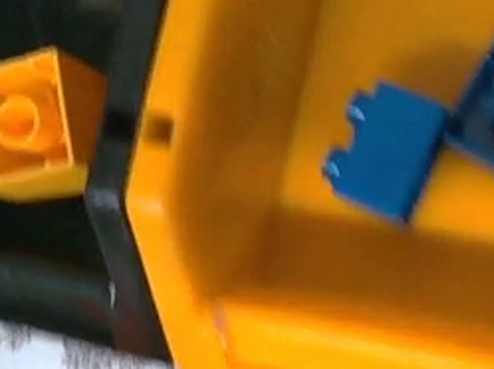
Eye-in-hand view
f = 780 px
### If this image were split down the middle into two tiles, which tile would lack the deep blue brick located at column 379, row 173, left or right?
left

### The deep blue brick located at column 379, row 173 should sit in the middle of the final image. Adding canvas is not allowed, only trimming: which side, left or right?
left

